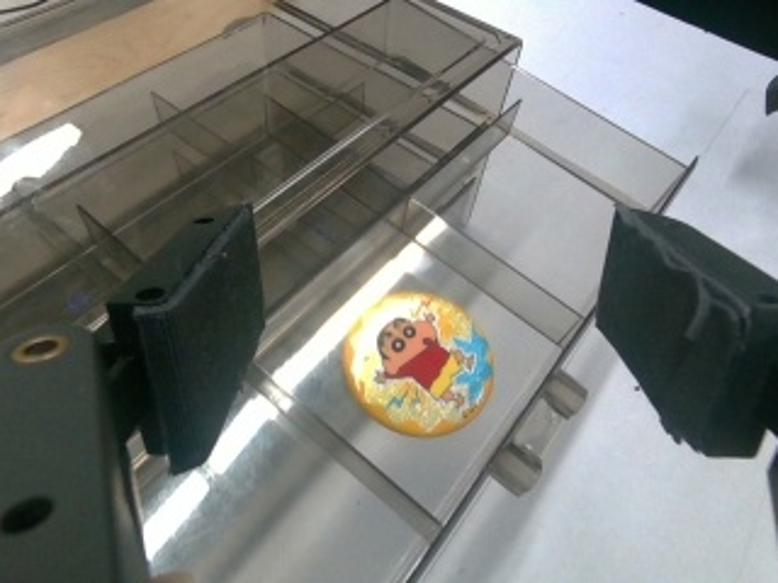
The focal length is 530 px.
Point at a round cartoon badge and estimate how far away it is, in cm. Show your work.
Pixel: (416, 348)
Endpoints: (367, 313), (472, 418)
Span in the image = sqrt((472 - 367)^2 + (418 - 313)^2) = 148 px
Physical span: about 4.2 cm
Distance = focal length * physical span / span in the image = 530 * 4.2 / 148 = 15.0 cm
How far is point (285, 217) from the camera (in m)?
0.142
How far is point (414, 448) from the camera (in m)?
0.212
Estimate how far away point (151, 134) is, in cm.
16.3
